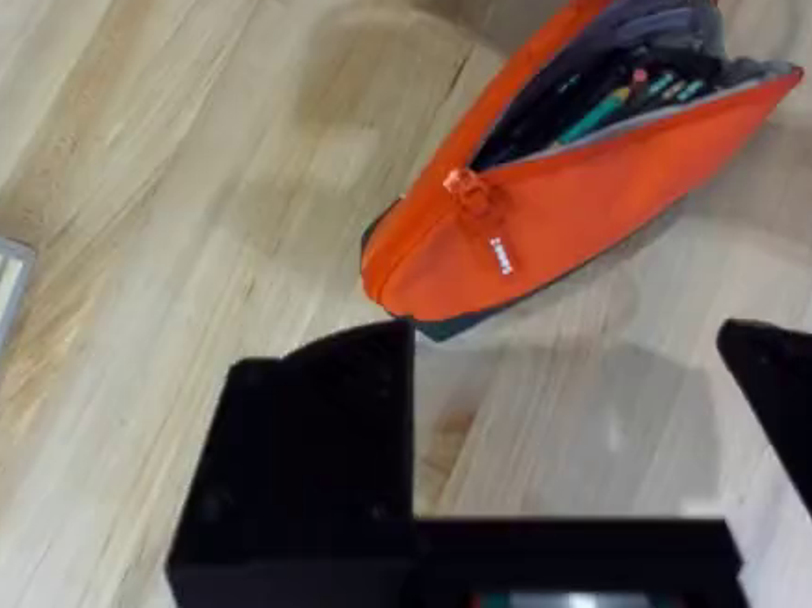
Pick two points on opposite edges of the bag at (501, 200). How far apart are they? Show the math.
Actual size ~ 22.8 cm
Endpoints: (376, 301), (720, 25)
Size in pixels = sqrt((720 - 376)**2 + (301 - 25)**2) = 441 px
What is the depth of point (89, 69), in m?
0.428
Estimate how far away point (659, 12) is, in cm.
34.2
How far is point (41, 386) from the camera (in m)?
0.388
